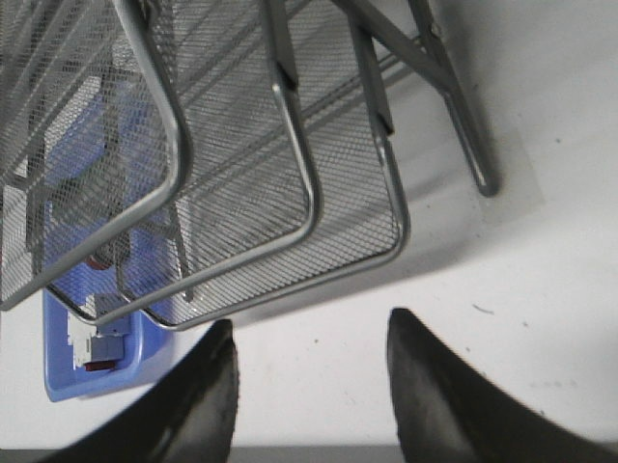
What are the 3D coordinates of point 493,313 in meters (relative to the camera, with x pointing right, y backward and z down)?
(0.095, -0.241, 0.047)

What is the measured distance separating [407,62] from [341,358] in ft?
0.60

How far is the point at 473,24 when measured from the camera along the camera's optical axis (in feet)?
0.88

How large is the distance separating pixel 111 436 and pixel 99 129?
0.634 feet

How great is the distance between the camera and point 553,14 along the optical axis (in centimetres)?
23.7

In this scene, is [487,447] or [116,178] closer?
[487,447]

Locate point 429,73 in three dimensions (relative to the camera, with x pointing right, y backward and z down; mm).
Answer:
(63, -244, -75)

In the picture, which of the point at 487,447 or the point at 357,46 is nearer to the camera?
the point at 487,447

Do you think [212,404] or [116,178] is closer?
[212,404]

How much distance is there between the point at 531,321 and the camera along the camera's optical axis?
22.8cm

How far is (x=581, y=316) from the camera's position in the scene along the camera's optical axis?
0.21 metres

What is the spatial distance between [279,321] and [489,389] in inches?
11.06

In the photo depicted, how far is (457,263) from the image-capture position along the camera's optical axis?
0.26 m

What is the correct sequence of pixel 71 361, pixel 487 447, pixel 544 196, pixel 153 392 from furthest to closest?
pixel 71 361 > pixel 544 196 > pixel 153 392 > pixel 487 447

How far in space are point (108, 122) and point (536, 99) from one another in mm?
207

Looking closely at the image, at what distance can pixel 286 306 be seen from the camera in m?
0.35

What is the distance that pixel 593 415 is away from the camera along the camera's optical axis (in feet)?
0.68

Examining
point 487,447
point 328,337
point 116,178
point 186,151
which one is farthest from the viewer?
point 328,337

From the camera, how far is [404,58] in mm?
234

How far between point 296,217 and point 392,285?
0.354 feet

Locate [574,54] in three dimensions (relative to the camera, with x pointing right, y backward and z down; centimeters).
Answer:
(12.8, -22.9, -7.9)

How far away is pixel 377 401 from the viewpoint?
28.3 cm

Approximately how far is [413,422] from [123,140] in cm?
16.6
